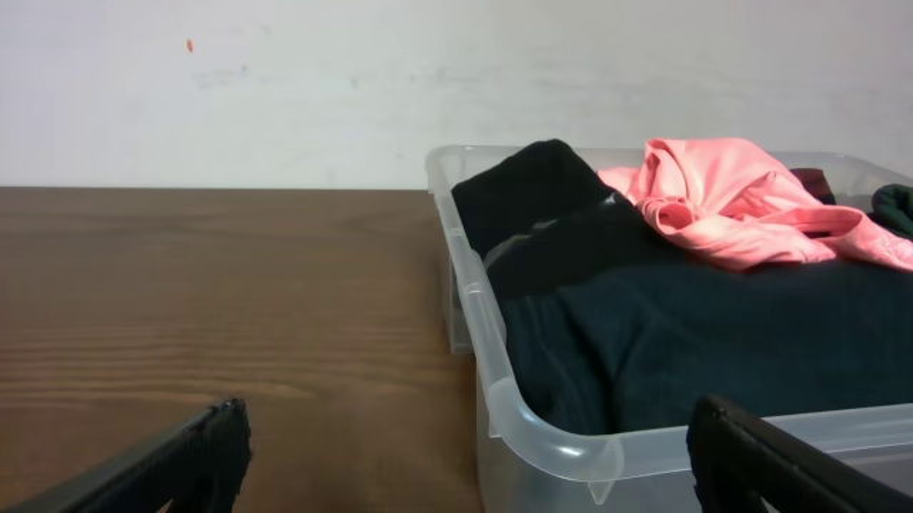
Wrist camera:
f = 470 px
**How far are the pincers' tips from the container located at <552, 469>? (Unit: centimeters)**
5.9 cm

**How far in the gripper's pointing direction does the green cloth located at <892, 198> lie beyond the fingertips? (Unit: centimeters)**
22.9 cm

**Determine the left-right offset of the green cloth located at <892, 198> from the fingertips. (Unit: centimeters)**
right 29.5 cm

